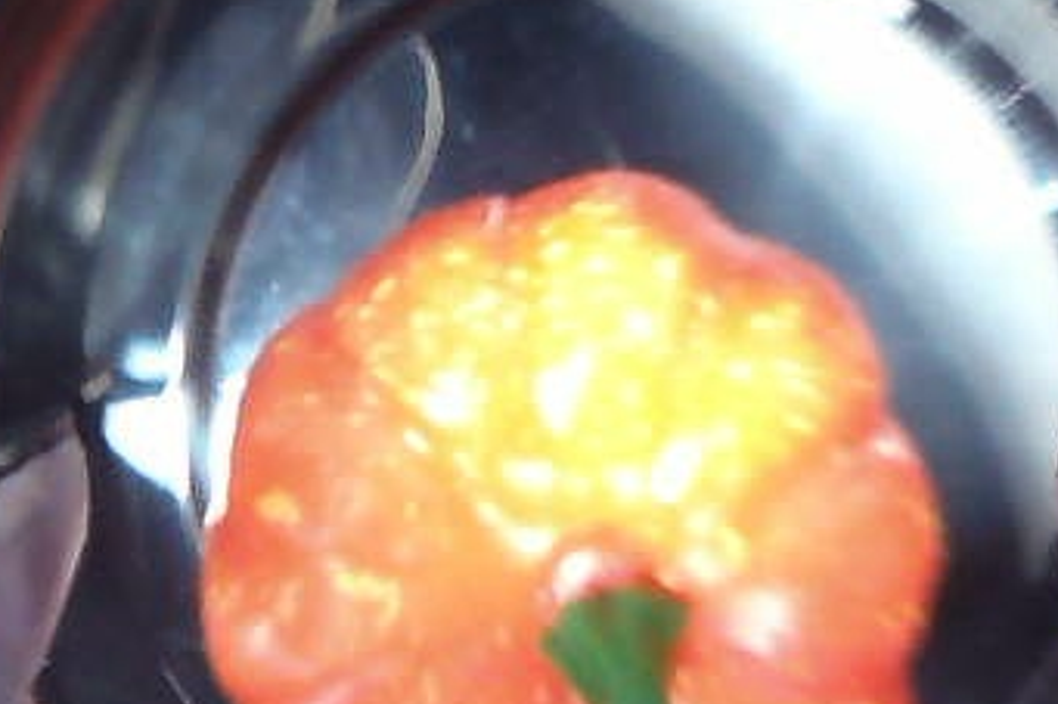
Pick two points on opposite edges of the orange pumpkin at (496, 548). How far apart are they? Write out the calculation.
Real span ≈ 7.2 cm
Edges: (206, 565), (937, 523)
Span in pixels = √((937 − 206)² + (565 − 523)²) = 732 px
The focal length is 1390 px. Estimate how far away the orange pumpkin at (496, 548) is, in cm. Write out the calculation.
Distance from the camera = focal length × real span / span in pixels = 1390 × 7.2 / 732 = 13.7 cm
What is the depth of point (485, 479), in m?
0.133
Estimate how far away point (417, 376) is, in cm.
13.5
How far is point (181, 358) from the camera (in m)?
0.201
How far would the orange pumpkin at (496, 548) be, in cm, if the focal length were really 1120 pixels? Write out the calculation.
Distance from the camera = focal length × real span / span in pixels = 1120 × 7.2 / 732 = 11.0 cm
